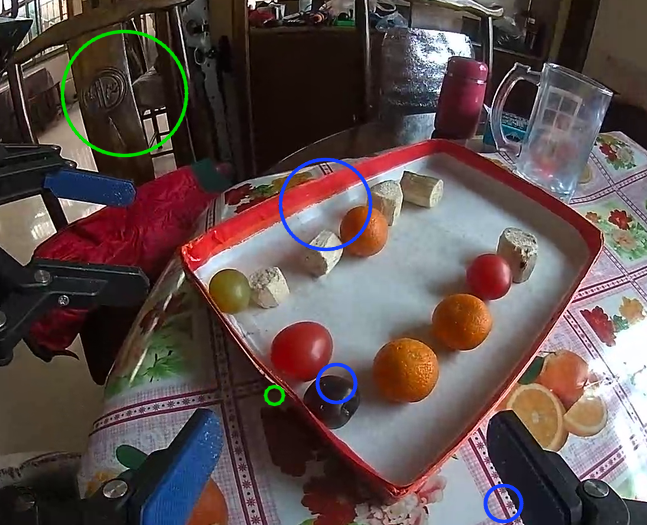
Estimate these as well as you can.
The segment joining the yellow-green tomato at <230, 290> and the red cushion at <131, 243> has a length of 470 millimeters.
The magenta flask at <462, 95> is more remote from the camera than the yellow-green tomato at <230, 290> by 279 millimeters.
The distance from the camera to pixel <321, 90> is 1135 millimeters.
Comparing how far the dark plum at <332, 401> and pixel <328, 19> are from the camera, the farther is pixel <328, 19>.
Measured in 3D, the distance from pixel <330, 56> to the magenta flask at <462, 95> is 728 millimeters.
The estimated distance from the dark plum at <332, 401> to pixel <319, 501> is 51 millimeters.
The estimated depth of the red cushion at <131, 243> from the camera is 579 millimeters.
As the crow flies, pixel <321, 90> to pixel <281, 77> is 140 millimeters.
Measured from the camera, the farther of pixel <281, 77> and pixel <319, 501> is pixel <281, 77>.
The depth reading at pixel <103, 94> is 600 millimeters.
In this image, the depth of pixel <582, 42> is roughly 1163 millimeters.
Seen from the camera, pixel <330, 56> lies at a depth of 1055 millimeters.
